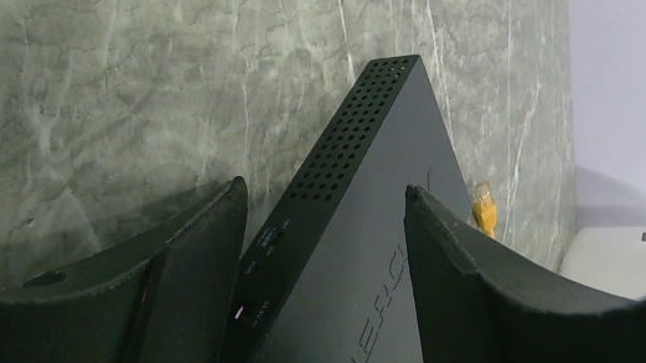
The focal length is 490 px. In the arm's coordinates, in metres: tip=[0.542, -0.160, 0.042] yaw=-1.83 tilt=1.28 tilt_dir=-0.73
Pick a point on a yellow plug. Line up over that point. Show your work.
Yellow plug: at (485, 212)
Where the gripper would land: (260, 193)
Error right in the image ≈ 0.236 m
Error up in the image ≈ -0.007 m
Image right, in the arm's axes = (cos(yaw), sin(yaw)) = (cos(-1.83), sin(-1.83)) = (-0.256, -0.967)
Image up, in the arm's axes = (-sin(yaw), cos(yaw)) = (0.967, -0.256)
Move = error right · image right + error up · image up = 0.236 · (-0.256, -0.967) + (-0.007) · (0.967, -0.256) = (-0.067, -0.226) m
Goal = tip + move = (0.542, -0.160) + (-0.067, -0.226) = (0.475, -0.386) m
Length of the move = √((-0.067)² + (-0.226)²) = 0.236 m
Lined up to begin with (within 0.02 m)? 0.236 ≥ 0.02, so no
